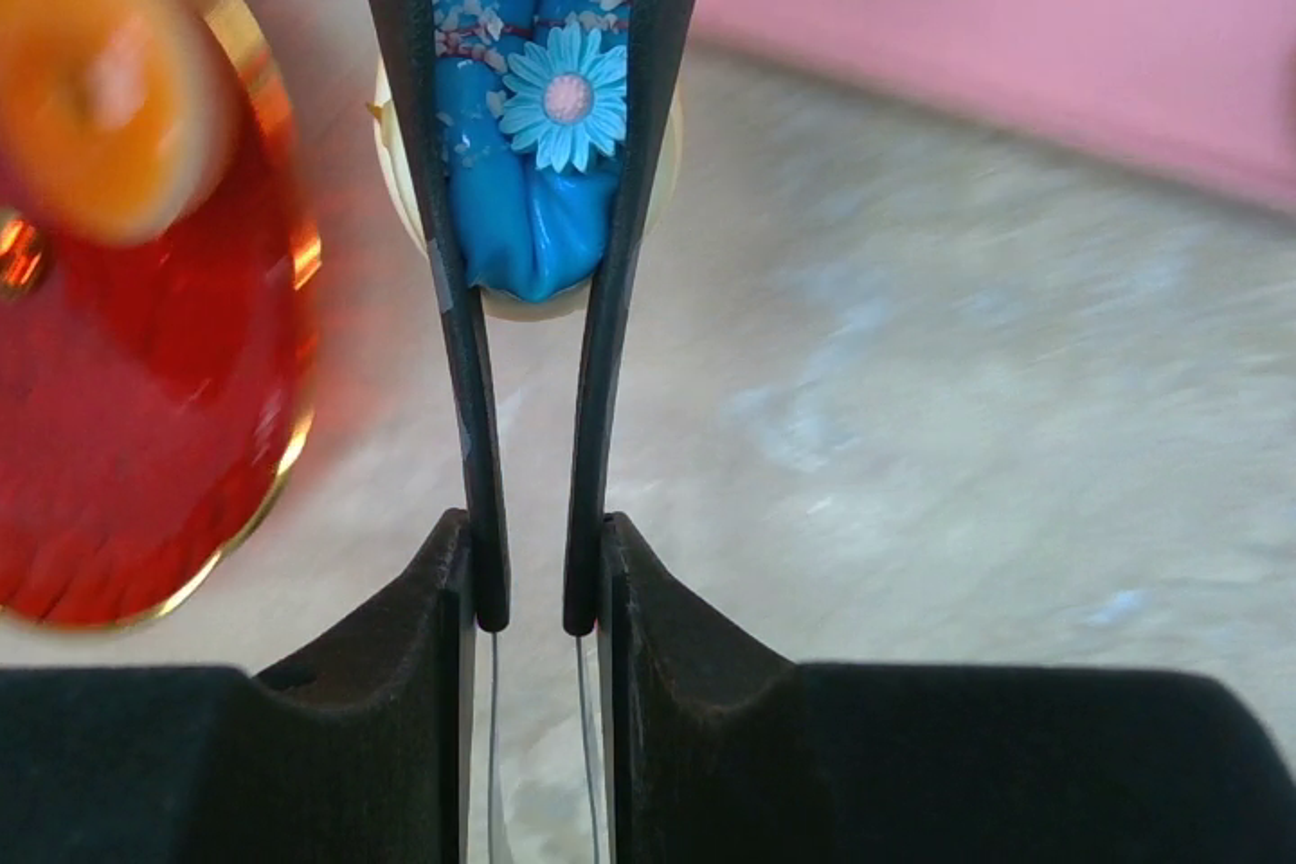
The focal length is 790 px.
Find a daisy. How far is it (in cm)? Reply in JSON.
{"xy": [564, 101], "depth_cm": 10.1}
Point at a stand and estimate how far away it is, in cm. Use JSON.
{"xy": [42, 398], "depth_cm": 26.2}
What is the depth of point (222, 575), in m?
0.278
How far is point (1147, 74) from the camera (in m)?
0.183
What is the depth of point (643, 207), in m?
0.105
